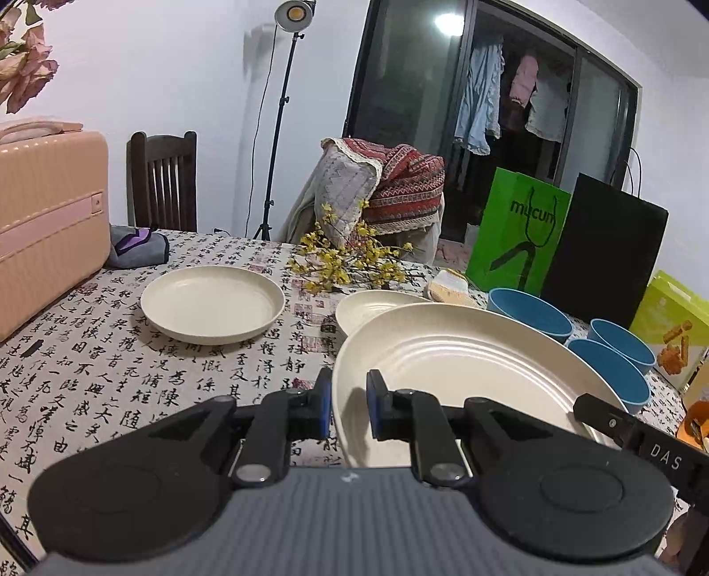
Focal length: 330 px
- distance the table located at (133, 377) and pixel (292, 83)
(Unit: feet)
- 5.9 ft.
- distance pixel (247, 310) and pixel (272, 188)
(Unit: feet)
- 4.8 ft.
- distance pixel (270, 66) and pixel (274, 473)
(Unit: feet)
- 6.5 ft.
- distance pixel (583, 145) and pixel (233, 107)
(Unit: feet)
- 8.3 ft.
- Let me know the depth of pixel (272, 188). (Unit: feet)
- 5.8 ft.
